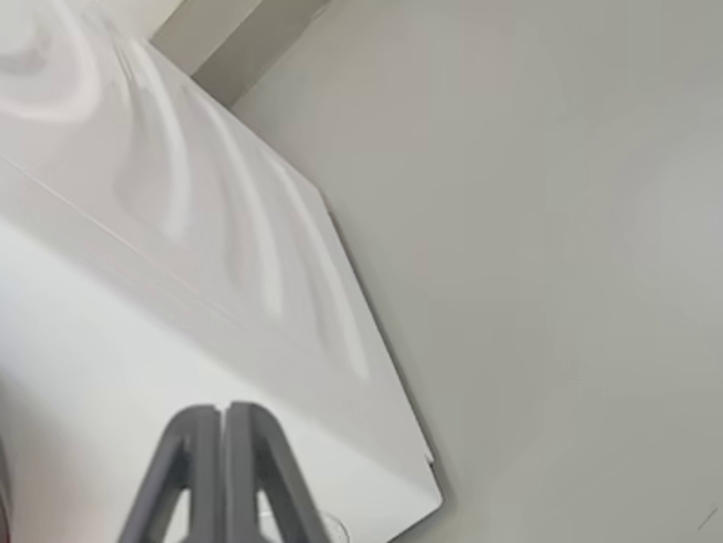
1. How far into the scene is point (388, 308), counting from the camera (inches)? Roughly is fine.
Looks like 32 in.
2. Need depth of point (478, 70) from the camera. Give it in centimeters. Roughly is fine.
It's 93 cm away.
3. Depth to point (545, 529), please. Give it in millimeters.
Its depth is about 591 mm.
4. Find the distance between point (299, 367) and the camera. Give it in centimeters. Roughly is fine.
It's roughly 57 cm from the lens.
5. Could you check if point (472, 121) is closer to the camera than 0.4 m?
Nope
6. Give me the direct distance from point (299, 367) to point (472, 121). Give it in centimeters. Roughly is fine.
~40 cm
